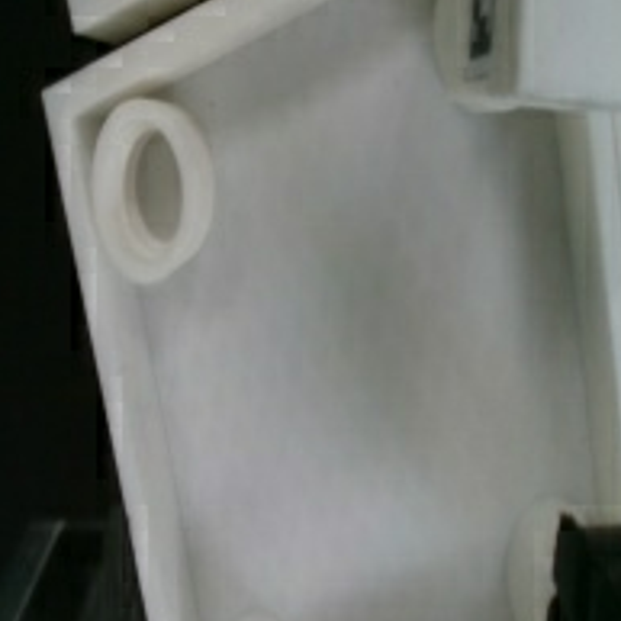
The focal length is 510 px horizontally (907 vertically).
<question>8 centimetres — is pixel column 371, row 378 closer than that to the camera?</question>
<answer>No.</answer>
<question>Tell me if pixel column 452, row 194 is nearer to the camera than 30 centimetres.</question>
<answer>Yes.</answer>
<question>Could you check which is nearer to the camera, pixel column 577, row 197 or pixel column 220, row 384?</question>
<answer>Pixel column 577, row 197.</answer>
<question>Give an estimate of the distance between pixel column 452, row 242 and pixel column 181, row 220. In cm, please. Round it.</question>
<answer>9 centimetres.</answer>
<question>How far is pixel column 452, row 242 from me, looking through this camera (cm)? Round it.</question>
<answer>18 centimetres.</answer>
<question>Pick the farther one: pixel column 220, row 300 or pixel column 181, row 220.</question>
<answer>Pixel column 220, row 300.</answer>
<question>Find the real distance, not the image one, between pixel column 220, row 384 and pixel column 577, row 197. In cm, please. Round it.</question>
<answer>13 centimetres.</answer>
